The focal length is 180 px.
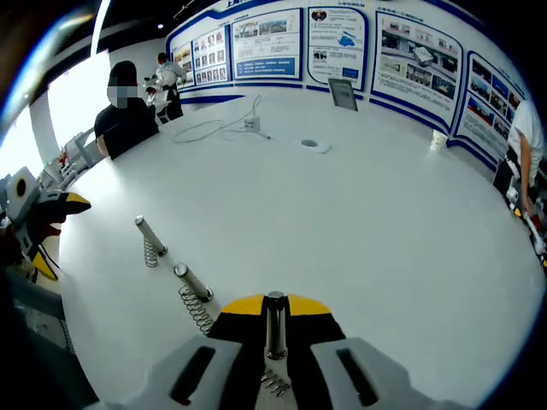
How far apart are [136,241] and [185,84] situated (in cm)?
426.7

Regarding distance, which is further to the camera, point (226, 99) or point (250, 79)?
point (226, 99)

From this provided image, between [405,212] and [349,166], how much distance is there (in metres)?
0.140

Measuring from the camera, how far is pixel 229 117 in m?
0.583

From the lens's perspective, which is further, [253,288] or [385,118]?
[385,118]

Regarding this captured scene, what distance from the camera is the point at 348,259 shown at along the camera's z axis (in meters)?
0.182

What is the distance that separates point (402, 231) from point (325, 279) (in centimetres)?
14.1

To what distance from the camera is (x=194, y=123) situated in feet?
1.857

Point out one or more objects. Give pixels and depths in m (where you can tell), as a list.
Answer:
- white table [385,239]: 0.198 m
- paper cup [438,141]
- power strip [252,124]: 0.426 m
- spring [274,381]
- upright metal pin [274,329]

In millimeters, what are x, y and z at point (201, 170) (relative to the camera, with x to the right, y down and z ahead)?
(-142, -77, 314)

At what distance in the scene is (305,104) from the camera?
2.498ft

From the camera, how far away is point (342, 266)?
0.575 ft

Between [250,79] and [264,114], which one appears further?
[250,79]

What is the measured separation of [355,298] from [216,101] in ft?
11.573

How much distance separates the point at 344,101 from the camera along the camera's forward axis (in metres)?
1.032

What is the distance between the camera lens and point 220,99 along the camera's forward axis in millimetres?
2658

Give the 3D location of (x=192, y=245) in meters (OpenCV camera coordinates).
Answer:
(-0.099, 0.041, 0.194)

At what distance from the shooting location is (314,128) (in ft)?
1.578
